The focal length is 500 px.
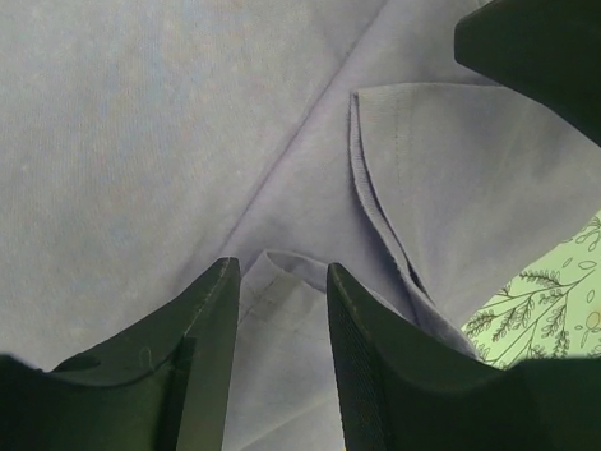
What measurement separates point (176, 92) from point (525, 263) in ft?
0.514

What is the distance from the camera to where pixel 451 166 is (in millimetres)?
178

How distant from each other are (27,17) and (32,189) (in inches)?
1.90

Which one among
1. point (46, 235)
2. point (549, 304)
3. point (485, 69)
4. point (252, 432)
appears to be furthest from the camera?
point (549, 304)

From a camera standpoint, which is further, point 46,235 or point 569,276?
point 569,276

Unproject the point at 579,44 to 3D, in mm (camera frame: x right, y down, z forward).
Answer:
(56, -37, 101)

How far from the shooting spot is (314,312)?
0.576 ft

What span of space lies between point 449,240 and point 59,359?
0.463 ft

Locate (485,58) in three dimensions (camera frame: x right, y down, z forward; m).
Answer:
(0.045, -0.041, 0.122)

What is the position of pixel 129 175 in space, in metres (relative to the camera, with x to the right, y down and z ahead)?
(-0.053, -0.015, 0.153)

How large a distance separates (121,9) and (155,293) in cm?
8.8

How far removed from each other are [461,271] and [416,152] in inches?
2.14

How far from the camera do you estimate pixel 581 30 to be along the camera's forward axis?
0.099 m

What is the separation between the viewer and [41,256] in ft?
0.488

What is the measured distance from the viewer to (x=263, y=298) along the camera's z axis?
0.168m

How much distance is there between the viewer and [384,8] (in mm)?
166

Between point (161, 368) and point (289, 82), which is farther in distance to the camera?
point (289, 82)

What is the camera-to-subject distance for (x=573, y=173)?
20.7 cm

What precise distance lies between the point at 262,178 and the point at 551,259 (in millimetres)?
144

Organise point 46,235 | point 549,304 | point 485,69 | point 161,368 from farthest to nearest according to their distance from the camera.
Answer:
point 549,304 → point 46,235 → point 485,69 → point 161,368

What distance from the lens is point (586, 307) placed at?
246 millimetres

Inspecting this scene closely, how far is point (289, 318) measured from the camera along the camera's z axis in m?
0.174
